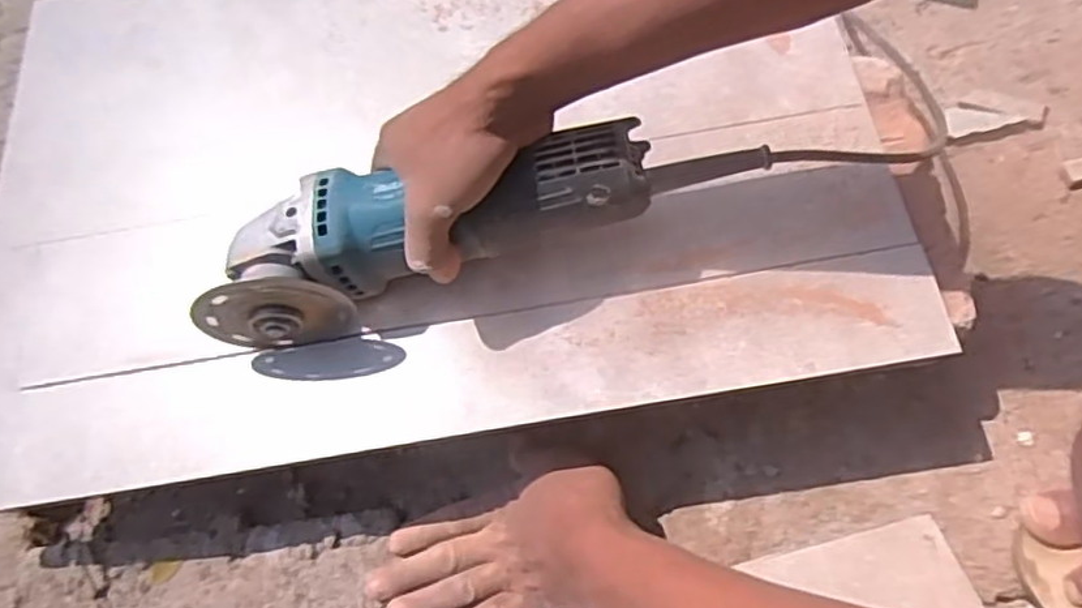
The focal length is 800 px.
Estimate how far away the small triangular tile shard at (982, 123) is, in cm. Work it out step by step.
Edge pixels: (946, 126), (1030, 122)
Real size ≈ 6.5 cm
Apparent size = √((1030 - 946)² + (126 - 122)²) = 84 px
Distance = focal length · real size / apparent size = 800 · 6.5 / 84 = 61.9 cm
